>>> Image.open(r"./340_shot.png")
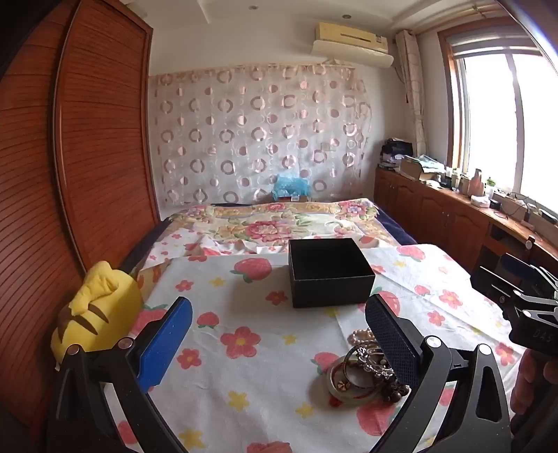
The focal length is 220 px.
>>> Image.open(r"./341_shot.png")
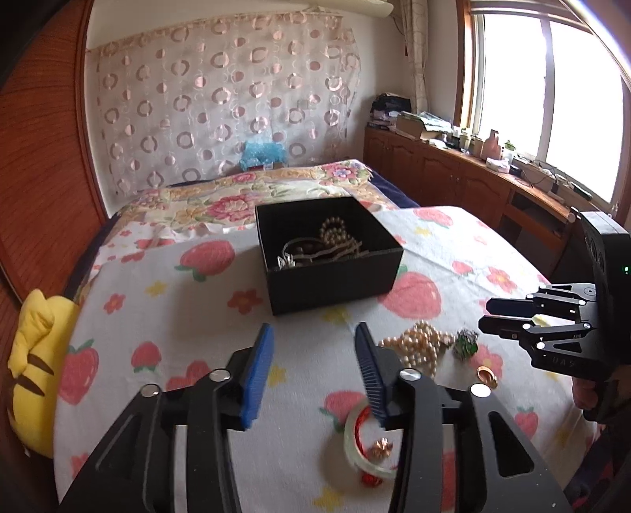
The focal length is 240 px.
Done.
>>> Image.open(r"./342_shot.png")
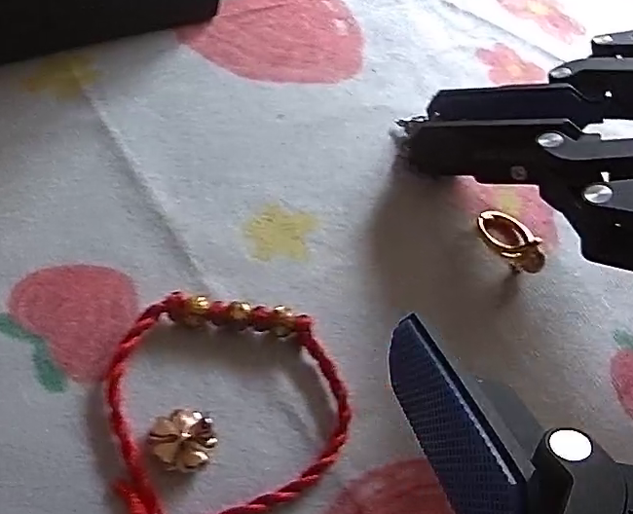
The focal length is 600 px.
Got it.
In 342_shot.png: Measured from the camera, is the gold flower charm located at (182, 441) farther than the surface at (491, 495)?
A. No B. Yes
B.

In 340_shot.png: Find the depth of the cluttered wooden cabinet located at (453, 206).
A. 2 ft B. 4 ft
B.

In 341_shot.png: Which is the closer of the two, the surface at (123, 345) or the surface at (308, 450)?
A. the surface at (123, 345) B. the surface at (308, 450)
B.

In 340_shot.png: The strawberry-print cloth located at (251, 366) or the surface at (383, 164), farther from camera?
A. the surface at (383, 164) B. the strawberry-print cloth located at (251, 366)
A.

